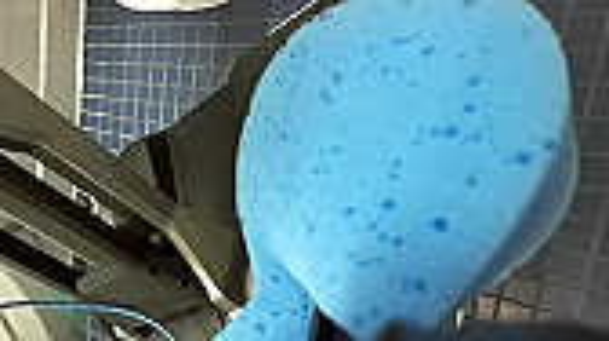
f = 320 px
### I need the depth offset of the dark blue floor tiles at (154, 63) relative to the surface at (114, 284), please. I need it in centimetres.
roughly 54.5 centimeters

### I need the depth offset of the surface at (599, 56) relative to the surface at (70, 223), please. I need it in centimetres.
roughly 22.0 centimeters

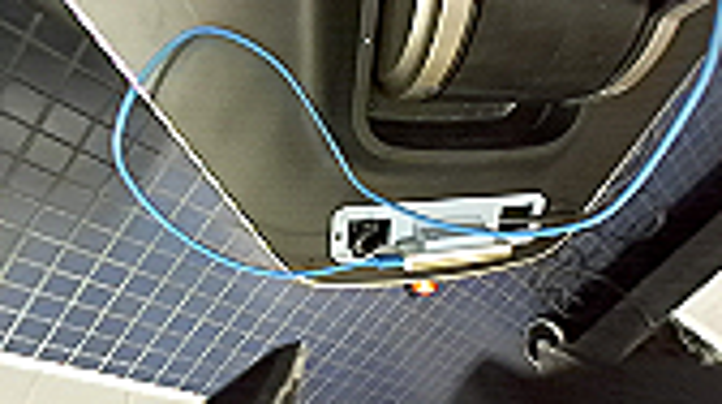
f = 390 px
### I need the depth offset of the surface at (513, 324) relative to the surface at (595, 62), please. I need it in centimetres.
roughly 84.4 centimeters

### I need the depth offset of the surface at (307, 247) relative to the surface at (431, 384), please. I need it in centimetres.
roughly -76.3 centimeters

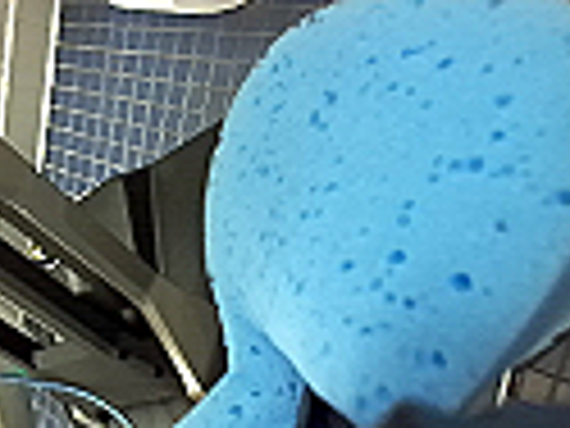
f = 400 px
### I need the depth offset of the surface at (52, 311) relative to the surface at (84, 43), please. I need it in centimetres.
roughly -64.2 centimeters

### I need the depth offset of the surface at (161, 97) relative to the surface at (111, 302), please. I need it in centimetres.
roughly 50.4 centimeters

